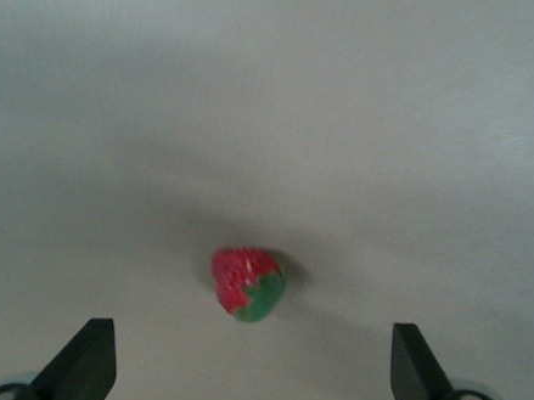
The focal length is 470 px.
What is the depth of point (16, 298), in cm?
23.7
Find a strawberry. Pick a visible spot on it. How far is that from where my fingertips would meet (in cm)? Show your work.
Where the fingertips would meet: at (254, 348), depth ≈ 16.4 cm
Strawberry: at (248, 275), depth ≈ 20.0 cm
Ahead = object depth - fingertip depth = 20.0 - 16.4 = 3.6 cm
Right of the fingertips ≈ -0.4 cm
Down from the fingertips ≈ -1.8 cm
Total distance = √(ahead² + right² + down²) = √(3.6² + (-0.4)² + (-1.8)²) = 4.0 cm
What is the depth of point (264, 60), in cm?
20.7
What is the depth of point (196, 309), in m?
0.229
